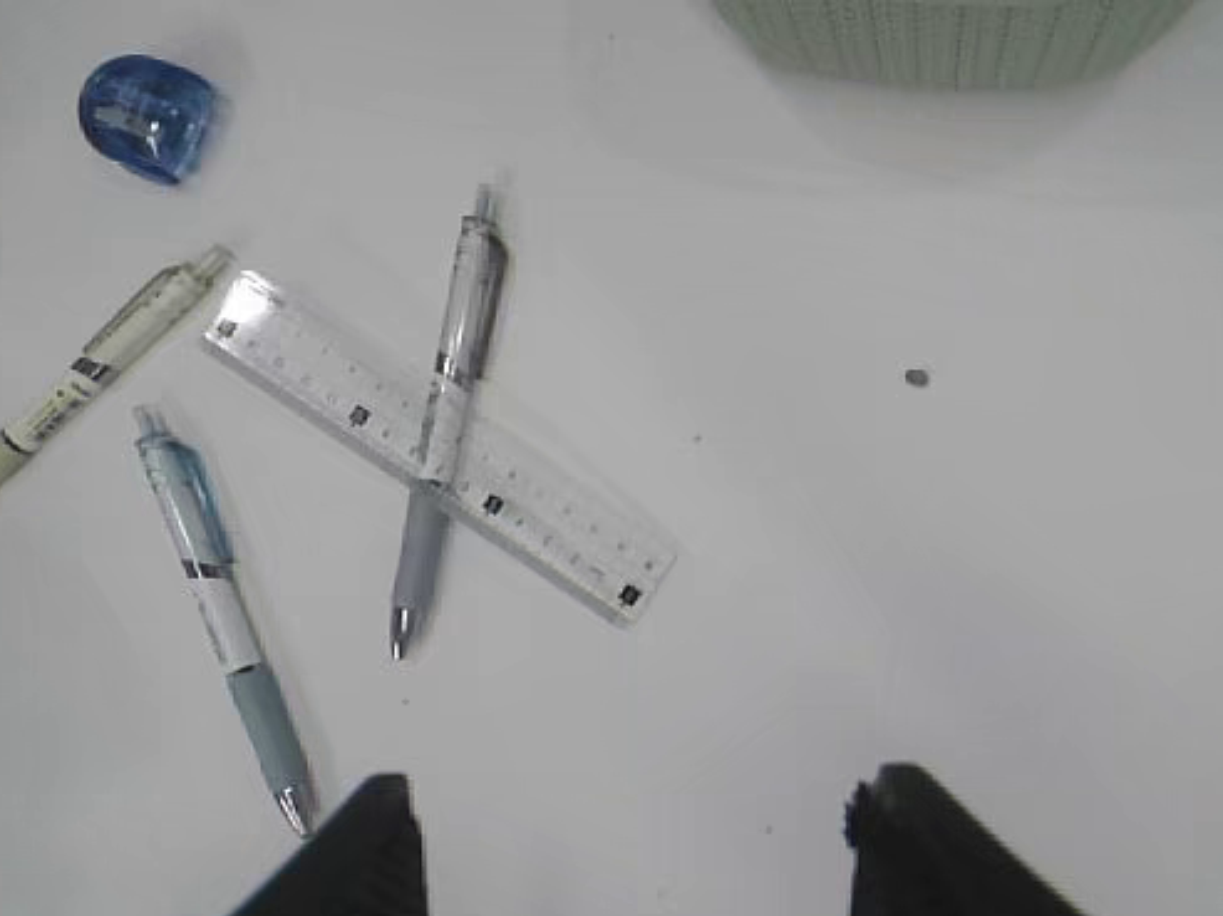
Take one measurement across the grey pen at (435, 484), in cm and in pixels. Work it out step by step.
Actual size: about 14.8 cm
Endpoints: (400, 660), (493, 197)
Size in pixels = sqrt((493 - 400)^2 + (660 - 197)^2) = 472 px
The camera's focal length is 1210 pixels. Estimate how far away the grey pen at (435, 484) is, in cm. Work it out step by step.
Distance from the camera = focal length * actual size / size in pixels = 1210 * 14.8 / 472 = 37.9 cm
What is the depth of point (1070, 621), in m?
0.34
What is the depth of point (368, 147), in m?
0.40
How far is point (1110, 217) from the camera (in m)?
0.34
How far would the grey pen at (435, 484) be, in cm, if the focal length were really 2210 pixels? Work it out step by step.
Distance from the camera = focal length * actual size / size in pixels = 2210 * 14.8 / 472 = 69.3 cm
